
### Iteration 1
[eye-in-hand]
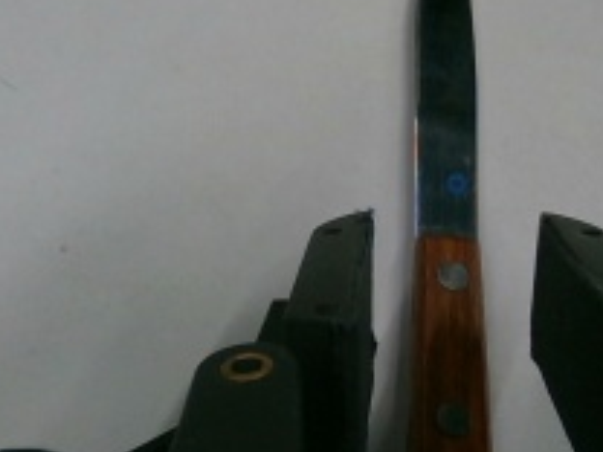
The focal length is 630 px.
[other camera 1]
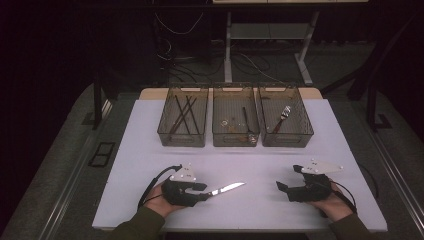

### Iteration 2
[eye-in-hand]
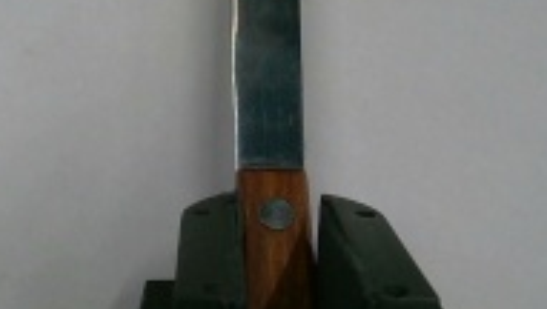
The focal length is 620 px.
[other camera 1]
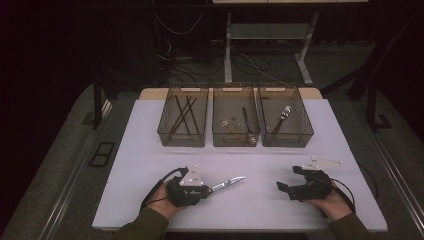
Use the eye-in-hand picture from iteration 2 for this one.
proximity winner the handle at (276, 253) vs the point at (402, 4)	The handle at (276, 253).
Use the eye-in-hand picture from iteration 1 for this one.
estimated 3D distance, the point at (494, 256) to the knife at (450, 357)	0.040 m.
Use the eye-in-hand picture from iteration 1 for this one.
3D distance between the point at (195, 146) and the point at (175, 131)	0.006 m.
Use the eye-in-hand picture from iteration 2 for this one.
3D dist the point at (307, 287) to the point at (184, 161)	0.054 m.
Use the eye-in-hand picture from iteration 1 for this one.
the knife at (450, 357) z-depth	0.100 m.
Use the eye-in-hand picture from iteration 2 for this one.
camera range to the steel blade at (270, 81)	0.113 m.
